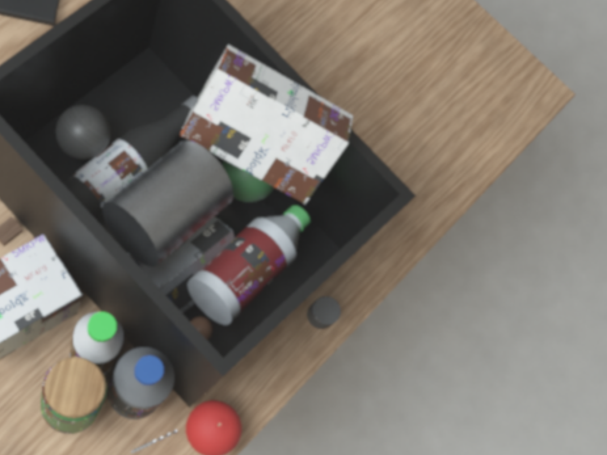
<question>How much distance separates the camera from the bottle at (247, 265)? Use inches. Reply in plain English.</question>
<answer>It's roughly 45.7 in from the lens.</answer>
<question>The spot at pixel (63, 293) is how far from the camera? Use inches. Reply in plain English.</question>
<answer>Around 44.2 in.</answer>
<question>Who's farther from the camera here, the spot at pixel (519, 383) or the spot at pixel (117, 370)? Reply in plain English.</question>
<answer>It would be the spot at pixel (519, 383).</answer>
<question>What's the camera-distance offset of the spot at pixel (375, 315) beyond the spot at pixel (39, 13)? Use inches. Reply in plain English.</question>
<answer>Around 28.2 in, I think.</answer>
